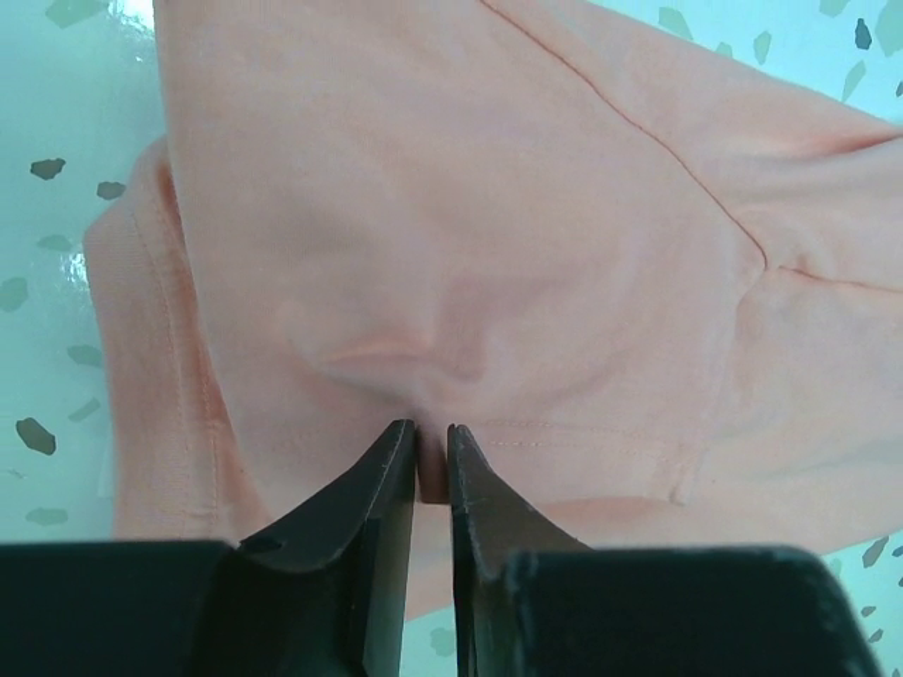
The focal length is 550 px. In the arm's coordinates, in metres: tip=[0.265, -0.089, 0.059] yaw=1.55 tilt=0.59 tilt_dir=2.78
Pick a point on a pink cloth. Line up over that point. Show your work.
Pink cloth: at (541, 224)
Going straight down, the gripper lands at: (406, 375)
Offset right in the picture ≈ 0.050 m
Offset up in the picture ≈ 0.050 m
Picture right, in the arm's axes = (cos(yaw), sin(yaw)) = (cos(1.55), sin(1.55)) = (0.021, 1.000)
Picture up, in the arm's axes = (-sin(yaw), cos(yaw)) = (-1.000, 0.021)
Move = offset right · picture right + offset up · picture up = 0.050 · (0.021, 1.000) + 0.050 · (-1.000, 0.021) = (-0.049, 0.051) m
Target = tip + move = (0.265, -0.089) + (-0.049, 0.051) = (0.216, -0.038) m
Distance to move = √((-0.049)² + 0.051²) = 0.071 m
Lined up already (within 0.02 m)? 0.071 ≥ 0.02, so no
